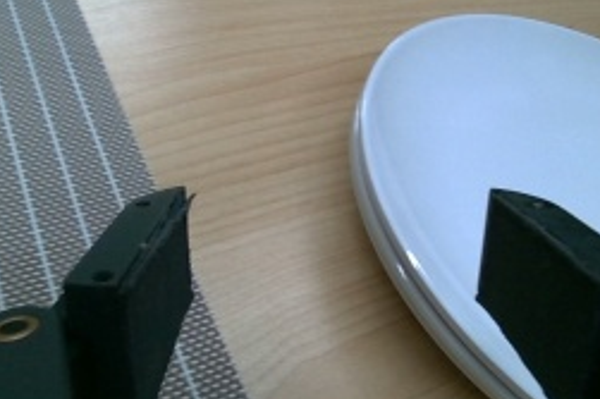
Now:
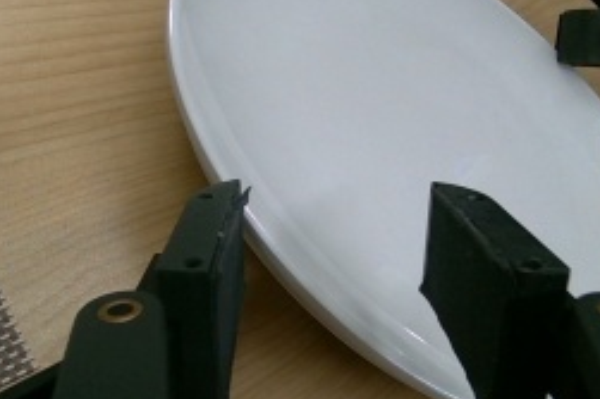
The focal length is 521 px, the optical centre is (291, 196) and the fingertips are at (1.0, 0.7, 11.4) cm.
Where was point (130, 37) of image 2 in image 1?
[312, 139]
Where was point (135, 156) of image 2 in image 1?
[319, 242]
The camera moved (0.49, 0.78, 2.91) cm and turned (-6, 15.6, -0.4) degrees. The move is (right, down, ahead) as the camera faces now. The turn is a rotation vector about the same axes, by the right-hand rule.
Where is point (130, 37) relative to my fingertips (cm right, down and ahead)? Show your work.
In image 1: (312, 139)
Lens distortion: small
With the camera's turn undone = (312, 139) rotated by (6, -15.6, 0.4) degrees = (168, 80)
Disparity in y = 80 - 37 = 43 px
Pixels from centre = 80 - 196 = -116 px
Depth = (focal length * move down - pixels from centre * move ahead) / disparity = (521 * 0.78 - (-116) * 2.91) / 43 = (406.38 - (-337.56)) / 43 = 743.94 / 43 = 17.3 cm
Right of the camera = (x - centre x) * depth / focal length = (130 - 291) * 17.3 / 521 = -5.3 cm
Down from the camera = (y - centre y) * depth / focal length = (37 - 196) * 17.3 / 521 = -5.3 cm
Offset = (right, down, depth) - fingertips = (-5.3, -5.3, 17.3) - (1.0, 0.7, 11.4) = (-6.3, -6.0, 5.9) cm
If I closed now, would that point be between the fingertips? no
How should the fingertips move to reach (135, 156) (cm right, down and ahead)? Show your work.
In image 1: (319, 242)
Lens distortion: small
With the camera's turn undone = (319, 242) rotated by (6, -15.6, 0.4) degrees = (175, 187)
Disparity in x = 175 - 135 = 40 px
Pixels from centre = 175 - 291 = -116 px
Depth = (focal length * move right - pixels from centre * move ahead) / disparity = (521 * 0.49 - (-116) * 2.91) / 40 = (255.29 - (-337.56)) / 40 = 592.85 / 40 = 14.8 cm
Right of the camera = (x - centre x) * depth / focal length = (135 - 291) * 14.8 / 521 = -4.4 cm
Down from the camera = (y - centre y) * depth / focal length = (156 - 196) * 14.8 / 521 = -1.1 cm
Offset = (right, down, depth) - fingertips = (-4.4, -1.1, 14.8) - (1.0, 0.7, 11.4) = (-5.4, -1.8, 3.4) cm
If I closed now, would that point be between the fingertips? no
